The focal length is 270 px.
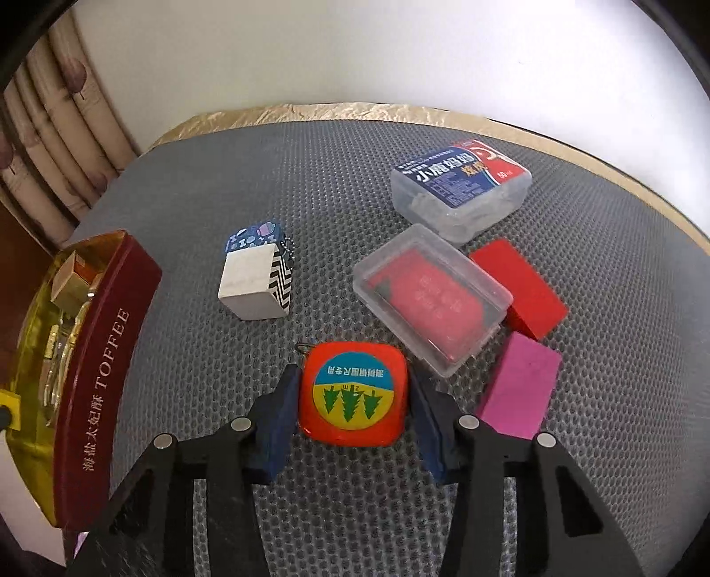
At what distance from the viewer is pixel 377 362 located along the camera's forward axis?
106 millimetres

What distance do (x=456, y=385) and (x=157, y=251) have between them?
0.256 meters

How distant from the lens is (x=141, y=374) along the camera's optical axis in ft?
0.450

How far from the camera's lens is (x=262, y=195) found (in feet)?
0.688

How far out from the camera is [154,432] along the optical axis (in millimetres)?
117

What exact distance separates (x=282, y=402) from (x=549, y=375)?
0.364 feet

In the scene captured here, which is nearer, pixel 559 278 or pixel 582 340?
pixel 582 340

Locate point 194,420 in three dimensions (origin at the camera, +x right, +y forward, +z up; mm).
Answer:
(-87, 119, -65)

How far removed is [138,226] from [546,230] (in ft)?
1.287

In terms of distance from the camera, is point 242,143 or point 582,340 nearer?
point 582,340

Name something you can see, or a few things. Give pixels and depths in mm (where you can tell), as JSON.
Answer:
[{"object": "orange tape measure", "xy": [353, 395], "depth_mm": 98}, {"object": "clear blue-labelled box", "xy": [462, 187]}, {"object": "zigzag cube", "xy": [255, 284], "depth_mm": 123}, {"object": "red insert", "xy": [431, 298], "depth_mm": 119}, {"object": "grey mat", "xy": [355, 488], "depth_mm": 97}, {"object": "red block", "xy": [519, 284], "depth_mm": 121}]

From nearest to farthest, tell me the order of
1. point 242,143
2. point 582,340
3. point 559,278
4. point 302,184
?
point 582,340 < point 559,278 < point 302,184 < point 242,143

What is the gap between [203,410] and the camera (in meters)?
0.122

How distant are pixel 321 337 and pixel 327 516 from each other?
0.088 m

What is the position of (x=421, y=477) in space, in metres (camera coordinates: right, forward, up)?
(0.028, 0.096, -0.075)

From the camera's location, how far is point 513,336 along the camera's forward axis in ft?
0.357

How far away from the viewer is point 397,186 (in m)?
0.158

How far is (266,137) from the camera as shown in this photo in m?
0.279
